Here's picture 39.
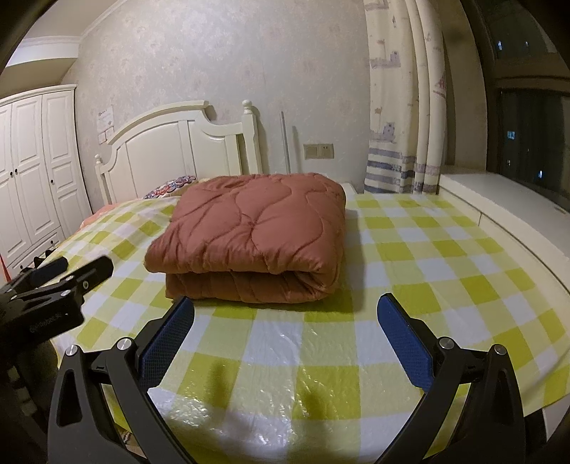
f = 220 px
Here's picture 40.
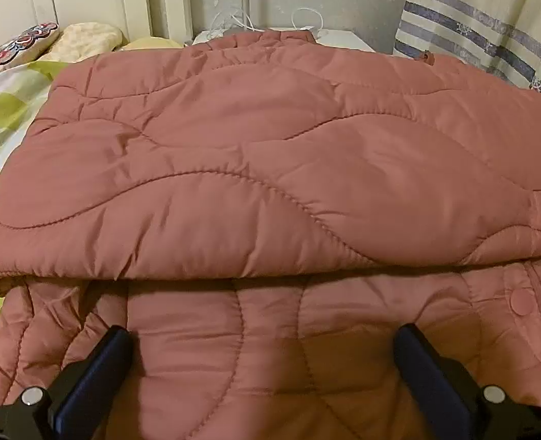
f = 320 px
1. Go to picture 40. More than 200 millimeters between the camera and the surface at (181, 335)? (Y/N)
N
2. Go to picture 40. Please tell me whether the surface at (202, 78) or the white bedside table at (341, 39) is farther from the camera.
the white bedside table at (341, 39)
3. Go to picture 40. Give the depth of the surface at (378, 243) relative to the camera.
~104 millimeters
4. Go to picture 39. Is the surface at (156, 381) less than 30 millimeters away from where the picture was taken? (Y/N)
N
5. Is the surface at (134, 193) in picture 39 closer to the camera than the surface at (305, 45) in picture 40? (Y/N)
N
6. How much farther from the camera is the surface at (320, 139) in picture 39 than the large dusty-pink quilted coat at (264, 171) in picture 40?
1080 millimeters
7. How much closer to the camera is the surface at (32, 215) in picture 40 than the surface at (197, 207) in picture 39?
201 millimeters
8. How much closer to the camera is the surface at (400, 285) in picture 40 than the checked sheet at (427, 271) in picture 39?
161 millimeters
